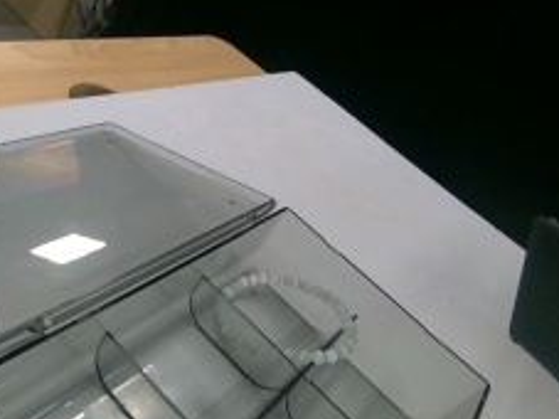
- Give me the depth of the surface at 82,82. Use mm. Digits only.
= 401
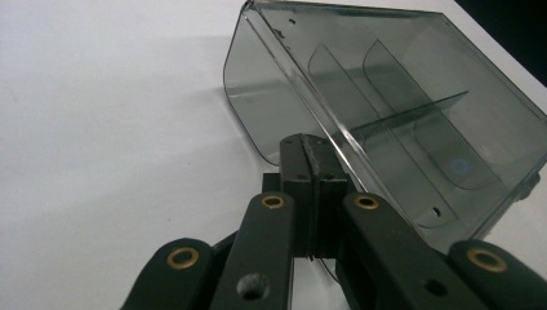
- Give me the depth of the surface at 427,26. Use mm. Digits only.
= 205
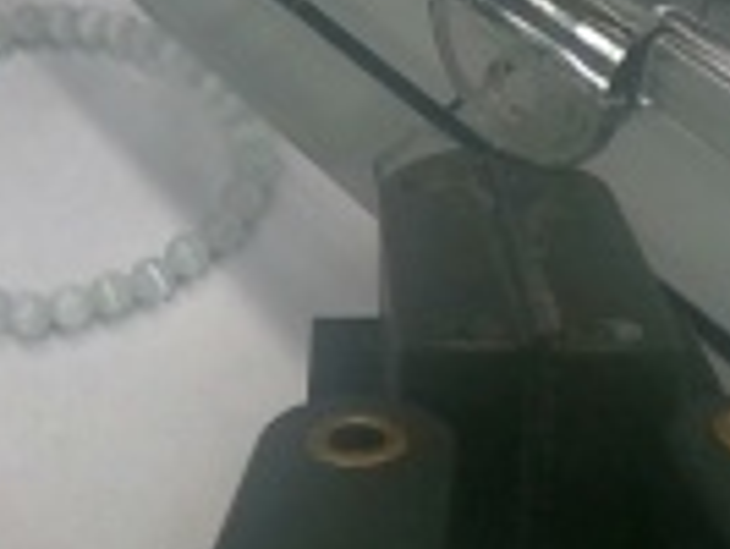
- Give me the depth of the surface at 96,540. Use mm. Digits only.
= 146
